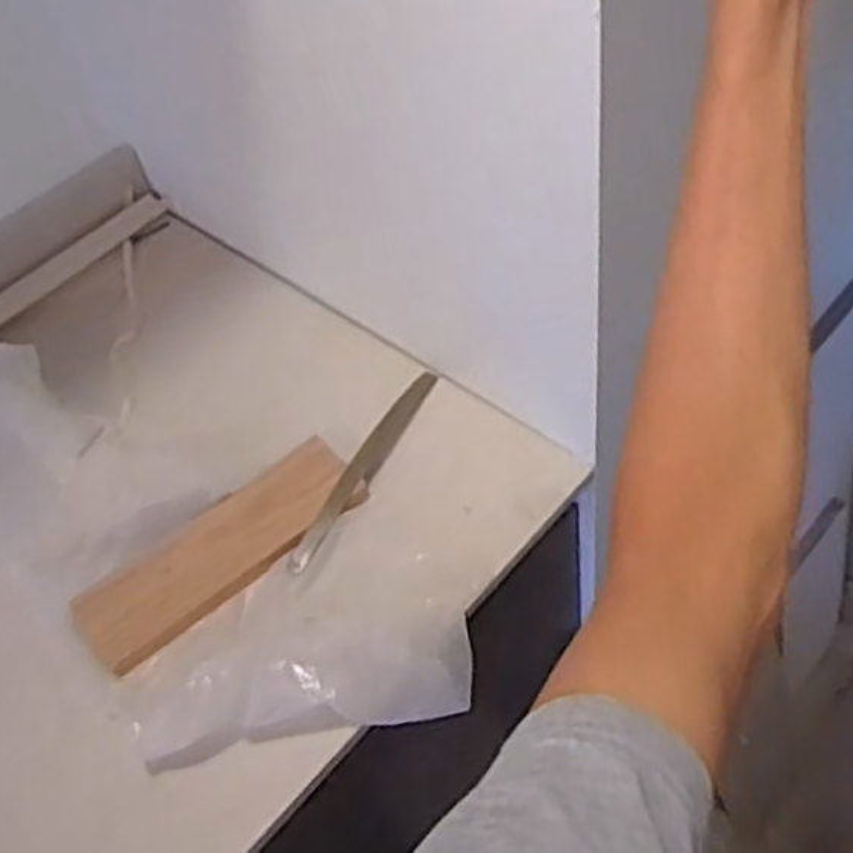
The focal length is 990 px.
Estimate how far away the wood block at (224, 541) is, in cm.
76.8
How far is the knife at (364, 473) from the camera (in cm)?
82.6
